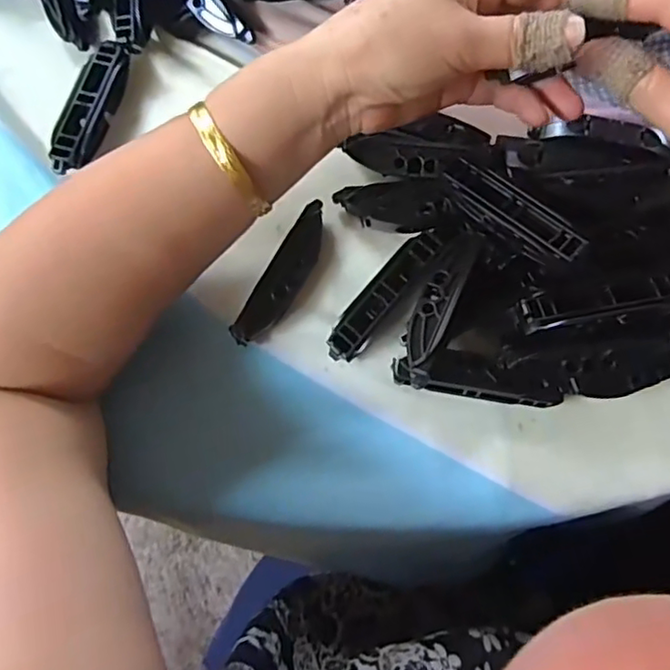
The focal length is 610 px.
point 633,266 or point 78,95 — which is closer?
point 633,266

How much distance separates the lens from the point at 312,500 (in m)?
0.32

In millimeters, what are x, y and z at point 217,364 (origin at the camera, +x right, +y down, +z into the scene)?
(-58, 14, 320)

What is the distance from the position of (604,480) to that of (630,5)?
213 mm

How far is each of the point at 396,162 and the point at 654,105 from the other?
120 millimetres

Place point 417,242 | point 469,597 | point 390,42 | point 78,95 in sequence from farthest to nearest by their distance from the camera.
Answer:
point 469,597 > point 78,95 > point 417,242 > point 390,42

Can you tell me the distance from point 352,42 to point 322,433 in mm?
183

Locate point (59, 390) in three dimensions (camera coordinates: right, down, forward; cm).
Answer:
(-11.1, 2.2, 26.3)

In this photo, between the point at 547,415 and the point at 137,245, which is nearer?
the point at 137,245

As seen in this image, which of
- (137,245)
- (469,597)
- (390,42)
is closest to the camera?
(390,42)

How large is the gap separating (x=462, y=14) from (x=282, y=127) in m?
0.08

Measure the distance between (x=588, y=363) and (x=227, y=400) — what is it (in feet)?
0.58

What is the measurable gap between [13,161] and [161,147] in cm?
14.0

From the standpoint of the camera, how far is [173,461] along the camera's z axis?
31.1 cm

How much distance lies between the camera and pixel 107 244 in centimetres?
25.7

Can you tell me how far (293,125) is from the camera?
0.819ft

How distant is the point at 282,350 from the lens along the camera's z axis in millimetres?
318

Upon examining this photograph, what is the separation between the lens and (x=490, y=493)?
0.964 ft

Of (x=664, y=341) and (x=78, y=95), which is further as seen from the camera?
(x=78, y=95)

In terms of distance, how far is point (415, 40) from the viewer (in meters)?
0.23

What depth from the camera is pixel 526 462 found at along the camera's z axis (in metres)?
0.30

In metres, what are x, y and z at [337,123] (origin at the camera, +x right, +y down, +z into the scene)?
(0.002, -0.091, 0.258)

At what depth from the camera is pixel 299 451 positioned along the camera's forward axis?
31.6cm
